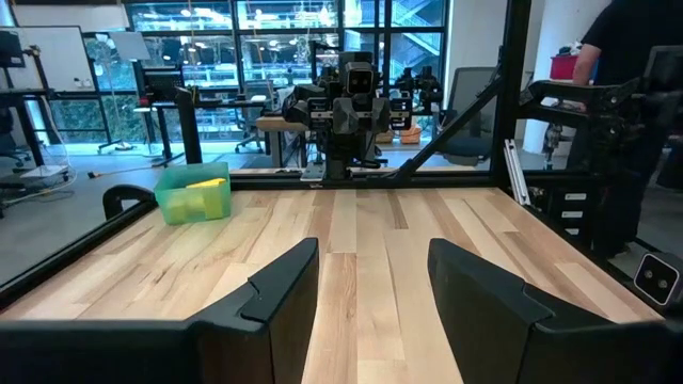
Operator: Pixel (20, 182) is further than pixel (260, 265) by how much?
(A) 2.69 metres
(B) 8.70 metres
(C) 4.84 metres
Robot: A
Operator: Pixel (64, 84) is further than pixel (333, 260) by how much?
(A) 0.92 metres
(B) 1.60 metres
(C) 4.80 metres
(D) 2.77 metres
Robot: D
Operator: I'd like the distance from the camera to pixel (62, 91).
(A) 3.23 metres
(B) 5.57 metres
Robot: A
